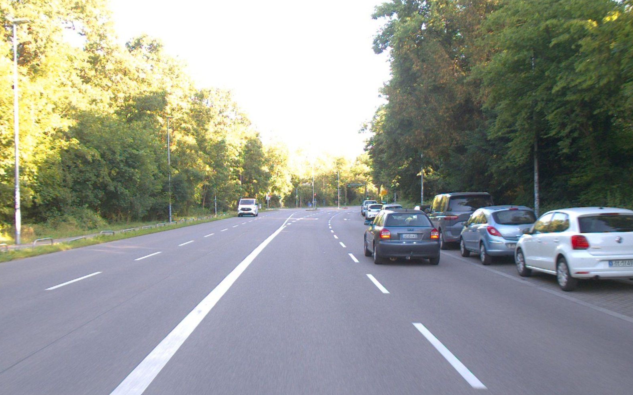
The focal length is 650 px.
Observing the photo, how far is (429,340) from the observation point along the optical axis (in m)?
7.48

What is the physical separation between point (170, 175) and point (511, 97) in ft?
119

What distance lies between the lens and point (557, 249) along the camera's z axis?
12.4 meters

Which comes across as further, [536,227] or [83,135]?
[83,135]

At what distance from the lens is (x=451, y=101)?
3583 centimetres

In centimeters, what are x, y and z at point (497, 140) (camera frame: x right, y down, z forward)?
(752, -227, 2695)

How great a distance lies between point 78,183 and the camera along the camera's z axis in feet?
131

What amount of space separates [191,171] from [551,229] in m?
49.1

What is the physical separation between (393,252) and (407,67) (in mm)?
26717

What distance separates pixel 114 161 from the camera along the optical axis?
40686 millimetres

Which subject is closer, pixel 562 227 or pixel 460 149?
pixel 562 227

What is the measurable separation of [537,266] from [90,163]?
32.4 m

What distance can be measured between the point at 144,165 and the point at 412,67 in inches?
735

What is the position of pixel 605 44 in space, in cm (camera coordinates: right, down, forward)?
(814, -412, 1832)

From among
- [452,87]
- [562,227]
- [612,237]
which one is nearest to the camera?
[612,237]

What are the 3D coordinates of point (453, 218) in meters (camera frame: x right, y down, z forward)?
(4.64, 0.68, 22.00)

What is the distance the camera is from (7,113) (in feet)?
86.7

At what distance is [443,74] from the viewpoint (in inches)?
1356

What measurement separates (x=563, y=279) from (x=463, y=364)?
647 cm

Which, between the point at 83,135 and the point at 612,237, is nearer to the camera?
the point at 612,237

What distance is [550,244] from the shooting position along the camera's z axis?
1270 centimetres

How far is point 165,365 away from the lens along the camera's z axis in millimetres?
6138

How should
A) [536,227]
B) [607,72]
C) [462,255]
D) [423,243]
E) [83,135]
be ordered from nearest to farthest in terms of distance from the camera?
[536,227], [423,243], [607,72], [462,255], [83,135]
